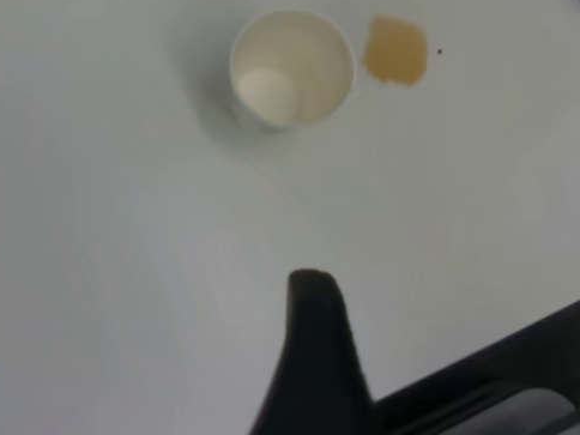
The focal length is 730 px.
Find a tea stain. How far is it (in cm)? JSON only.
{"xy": [397, 46], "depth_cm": 65.1}
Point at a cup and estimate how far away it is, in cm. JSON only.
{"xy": [294, 60], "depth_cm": 61.1}
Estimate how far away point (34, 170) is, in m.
0.605
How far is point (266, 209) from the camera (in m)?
0.616
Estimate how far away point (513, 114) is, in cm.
65.0
